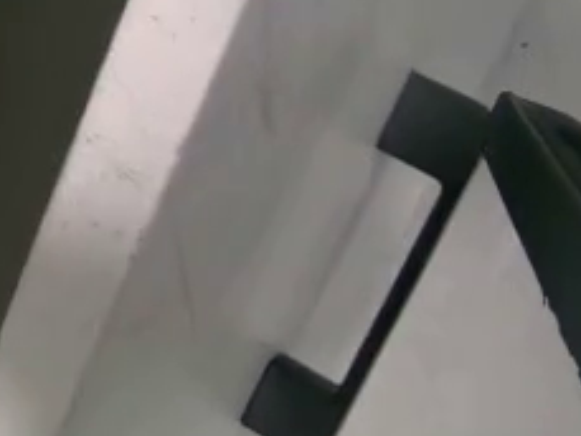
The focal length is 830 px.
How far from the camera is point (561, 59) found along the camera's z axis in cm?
58.2

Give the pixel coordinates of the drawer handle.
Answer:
(295, 406)

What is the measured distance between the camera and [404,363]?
626 millimetres

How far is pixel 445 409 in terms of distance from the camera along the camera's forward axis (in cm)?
61.8

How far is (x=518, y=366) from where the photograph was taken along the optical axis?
1.979ft

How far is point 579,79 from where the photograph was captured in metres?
0.581

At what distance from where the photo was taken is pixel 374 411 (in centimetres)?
63.2

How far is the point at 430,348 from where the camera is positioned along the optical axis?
2.035ft
